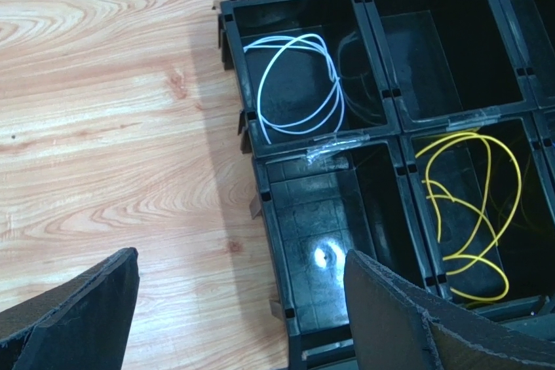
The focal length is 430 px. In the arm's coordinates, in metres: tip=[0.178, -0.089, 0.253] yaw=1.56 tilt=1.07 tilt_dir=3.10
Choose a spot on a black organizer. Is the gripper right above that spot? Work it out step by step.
Black organizer: pixel (500, 53)
Where the gripper would land: (227, 278)
Offset right in the picture ≈ 0.232 m
Offset up in the picture ≈ 0.194 m
Picture right, in the arm's axes = (cos(yaw), sin(yaw)) = (cos(1.56), sin(1.56)) = (0.011, 1.000)
Picture up, in the arm's axes = (-sin(yaw), cos(yaw)) = (-1.000, 0.011)
Move = offset right · picture right + offset up · picture up = 0.232 · (0.011, 1.000) + 0.194 · (-1.000, 0.011) = (-0.191, 0.234) m
New position = tip + move = (0.178, -0.089) + (-0.191, 0.234) = (-0.013, 0.145) m
Distance to move = √((-0.191)² + 0.234²) = 0.302 m
Lined up (within 0.02 m)? 0.302 ≥ 0.02, so no
